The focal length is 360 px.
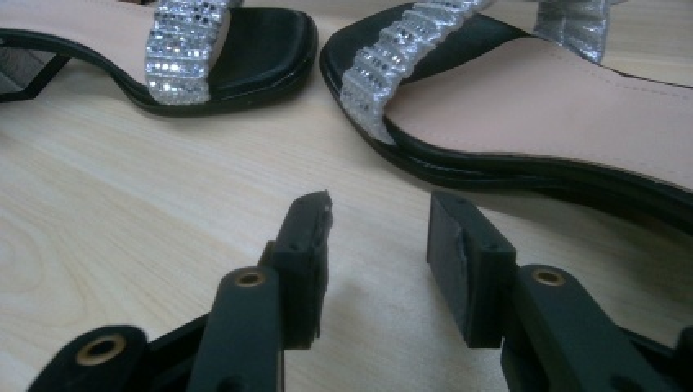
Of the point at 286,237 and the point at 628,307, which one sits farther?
the point at 628,307

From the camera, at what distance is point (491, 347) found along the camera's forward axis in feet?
0.237

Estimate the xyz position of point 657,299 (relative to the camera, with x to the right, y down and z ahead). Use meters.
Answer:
(0.089, 0.030, 0.101)

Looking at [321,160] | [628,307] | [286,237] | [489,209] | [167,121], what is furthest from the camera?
[167,121]

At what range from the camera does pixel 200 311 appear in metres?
0.121

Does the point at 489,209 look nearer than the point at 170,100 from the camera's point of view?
Yes

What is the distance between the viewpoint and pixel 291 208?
0.289 feet

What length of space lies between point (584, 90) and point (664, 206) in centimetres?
5.8

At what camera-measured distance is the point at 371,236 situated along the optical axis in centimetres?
12.6

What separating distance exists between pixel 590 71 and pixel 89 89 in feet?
0.881

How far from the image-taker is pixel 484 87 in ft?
0.482

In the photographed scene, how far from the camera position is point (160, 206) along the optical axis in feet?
0.497

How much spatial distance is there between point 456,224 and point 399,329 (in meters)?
0.046

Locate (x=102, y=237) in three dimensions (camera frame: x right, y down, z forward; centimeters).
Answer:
(-10.1, 1.7, 14.7)

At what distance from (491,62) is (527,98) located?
1.01 inches

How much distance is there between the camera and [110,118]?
0.195m

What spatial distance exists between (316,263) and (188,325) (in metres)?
0.026

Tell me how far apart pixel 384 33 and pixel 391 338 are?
106 mm

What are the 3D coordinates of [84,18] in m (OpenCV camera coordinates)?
(-0.149, -0.101, 0.201)

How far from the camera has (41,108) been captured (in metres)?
0.214

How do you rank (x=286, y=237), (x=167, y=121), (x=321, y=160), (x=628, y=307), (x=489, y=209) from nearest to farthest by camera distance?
(x=286, y=237) < (x=628, y=307) < (x=489, y=209) < (x=321, y=160) < (x=167, y=121)

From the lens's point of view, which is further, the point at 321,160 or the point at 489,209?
the point at 321,160

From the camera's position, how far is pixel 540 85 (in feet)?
0.469
